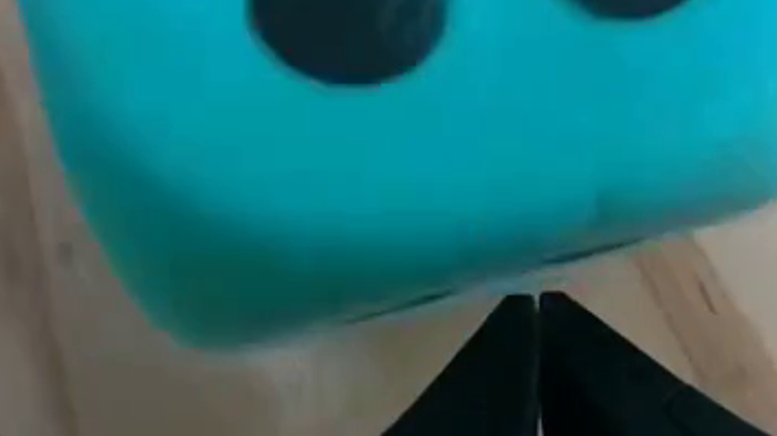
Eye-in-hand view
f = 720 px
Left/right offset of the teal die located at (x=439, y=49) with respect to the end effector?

Around 1.4 centimeters to the left.

